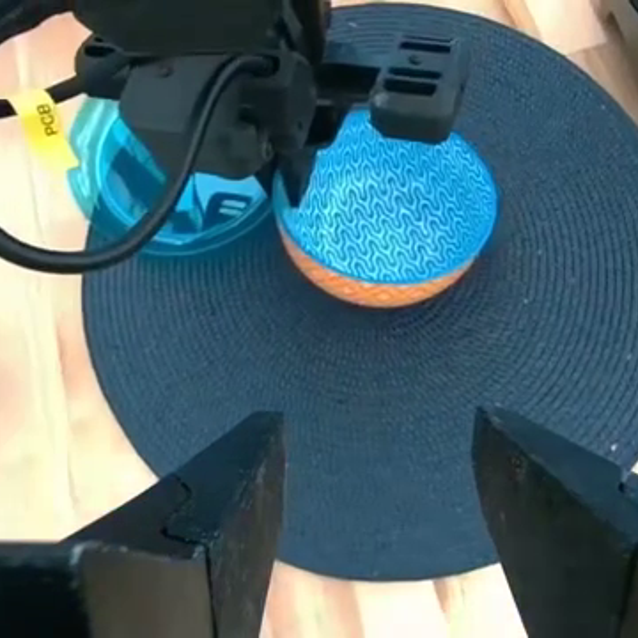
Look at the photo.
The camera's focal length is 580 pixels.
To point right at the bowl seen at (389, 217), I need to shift 2.0 centimetres right and 0.0 centimetres up.
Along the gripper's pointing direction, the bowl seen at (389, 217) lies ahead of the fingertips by 21.4 centimetres.
